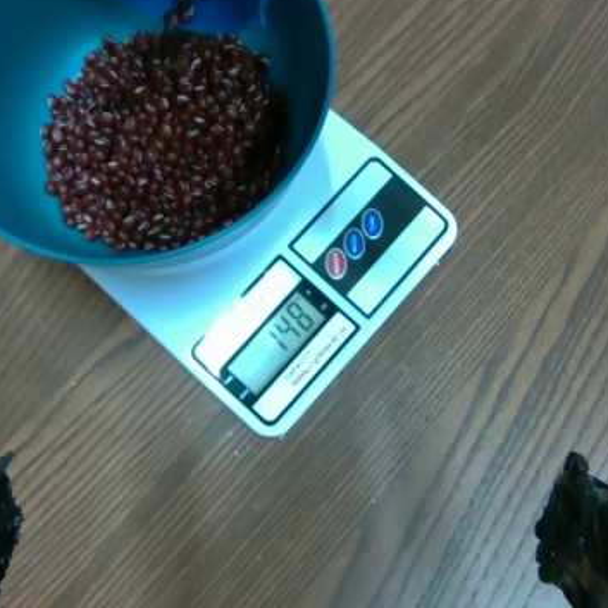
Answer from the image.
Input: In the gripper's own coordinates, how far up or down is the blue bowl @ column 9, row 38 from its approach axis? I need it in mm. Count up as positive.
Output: 68
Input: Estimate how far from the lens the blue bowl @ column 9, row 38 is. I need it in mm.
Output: 256
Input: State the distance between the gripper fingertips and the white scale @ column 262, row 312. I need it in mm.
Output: 189
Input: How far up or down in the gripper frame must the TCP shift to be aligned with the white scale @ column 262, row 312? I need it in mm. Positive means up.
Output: -58
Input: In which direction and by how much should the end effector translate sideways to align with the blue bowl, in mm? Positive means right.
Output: -130
